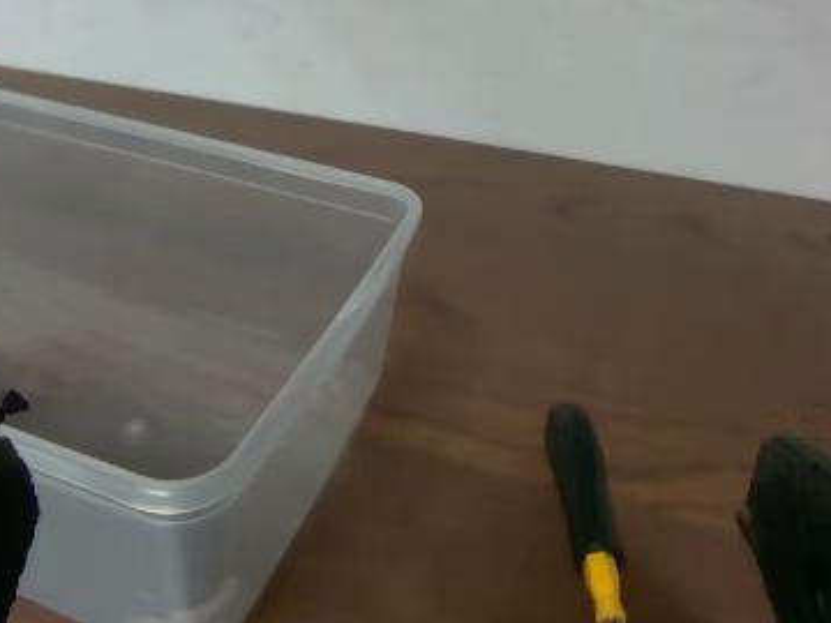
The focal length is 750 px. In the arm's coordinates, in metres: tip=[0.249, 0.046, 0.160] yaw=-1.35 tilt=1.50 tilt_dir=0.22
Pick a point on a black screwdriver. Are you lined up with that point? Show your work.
Black screwdriver: at (580, 492)
Spot straight below the gripper: below the picture
Gap right in the picture ~ 0.085 m
Gap up in the picture ~ 0.145 m
Picture right, in the arm's axes = (cos(yaw), sin(yaw)) = (cos(-1.35), sin(-1.35)) = (0.219, -0.976)
Picture up, in the arm's axes = (-sin(yaw), cos(yaw)) = (0.976, 0.219)
Move = gap right * picture right + gap up * picture up = 0.085 * (0.219, -0.976) + 0.145 * (0.976, 0.219) = (0.160, -0.051) m
New position = tip + move = (0.249, 0.046) + (0.160, -0.051) = (0.409, -0.005) m
Length of the move = sqrt(0.160**2 + (-0.051)**2) = 0.168 m
Lined up (within 0.02 m)? 0.168 >= 0.02, so no
